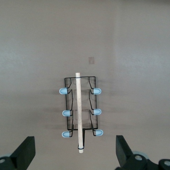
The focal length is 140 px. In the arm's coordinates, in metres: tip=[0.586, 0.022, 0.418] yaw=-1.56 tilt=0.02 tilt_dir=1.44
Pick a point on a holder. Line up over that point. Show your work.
Holder: pixel (97, 112)
Going straight down, the gripper lands at: (84, 92)
Error right in the image ≈ 0.045 m
Error up in the image ≈ -0.045 m
Image right, in the arm's axes = (cos(yaw), sin(yaw)) = (cos(-1.56), sin(-1.56)) = (0.011, -1.000)
Image up, in the arm's axes = (-sin(yaw), cos(yaw)) = (1.000, 0.011)
Move = error right × image right + error up × image up = 0.045 × (0.011, -1.000) + (-0.045) × (1.000, 0.011) = (-0.045, -0.045) m
New position = tip + move = (0.586, 0.022) + (-0.045, -0.045) = (0.541, -0.023) m
Distance to move = √((-0.045)² + (-0.045)²) = 0.064 m
Lined up before moving (within 0.02 m)? 0.064 ≥ 0.02, so no
